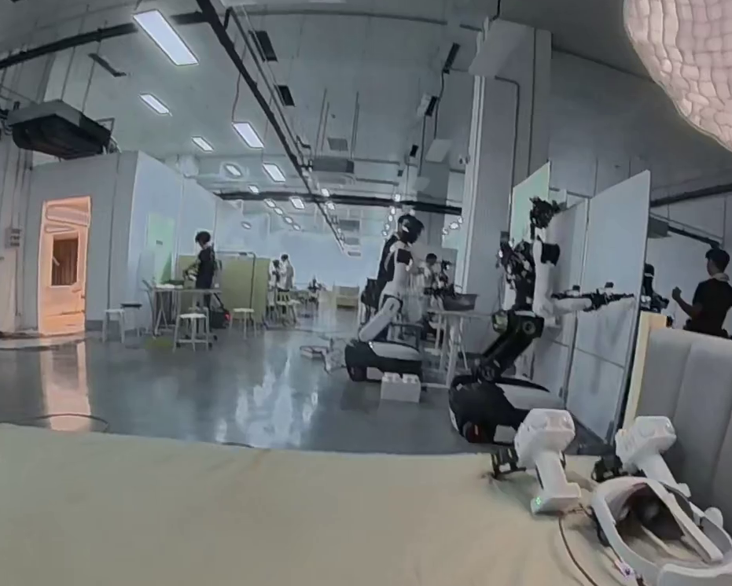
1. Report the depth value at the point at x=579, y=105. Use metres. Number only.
6.324
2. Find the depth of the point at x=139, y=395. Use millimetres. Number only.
3188
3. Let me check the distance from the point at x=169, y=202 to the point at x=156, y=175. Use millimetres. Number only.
502
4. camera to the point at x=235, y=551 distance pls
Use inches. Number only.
20.0
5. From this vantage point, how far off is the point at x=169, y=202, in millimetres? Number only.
6994
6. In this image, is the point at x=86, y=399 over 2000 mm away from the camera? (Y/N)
Y.
